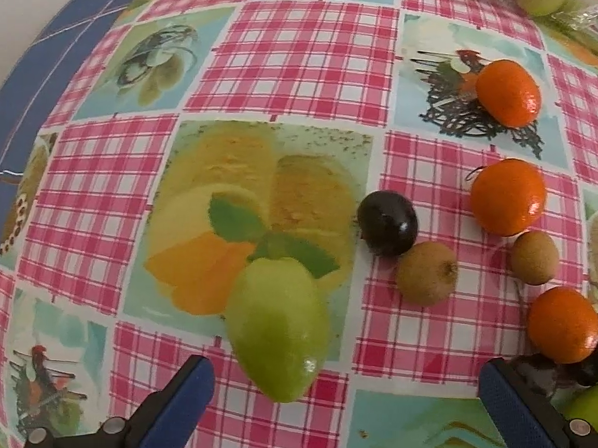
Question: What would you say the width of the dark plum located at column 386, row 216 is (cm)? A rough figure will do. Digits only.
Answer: 2

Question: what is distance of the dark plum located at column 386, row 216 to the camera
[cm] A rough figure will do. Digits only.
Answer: 12

